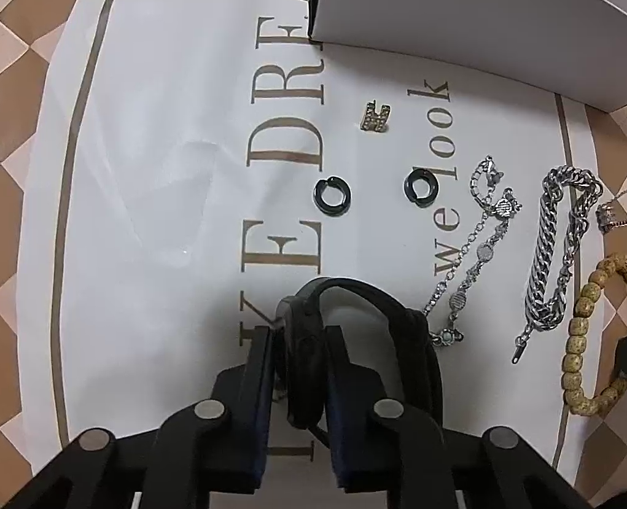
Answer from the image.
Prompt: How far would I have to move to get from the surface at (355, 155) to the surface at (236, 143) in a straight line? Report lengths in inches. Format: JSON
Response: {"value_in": 1.8}

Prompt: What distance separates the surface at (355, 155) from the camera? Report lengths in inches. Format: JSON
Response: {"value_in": 5.4}

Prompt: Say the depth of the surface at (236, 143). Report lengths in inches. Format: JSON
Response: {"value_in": 5.2}

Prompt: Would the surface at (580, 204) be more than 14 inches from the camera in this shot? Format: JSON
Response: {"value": false}

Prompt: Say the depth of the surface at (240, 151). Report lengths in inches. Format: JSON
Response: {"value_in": 5.2}

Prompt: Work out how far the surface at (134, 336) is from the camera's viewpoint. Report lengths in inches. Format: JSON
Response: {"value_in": 4.9}

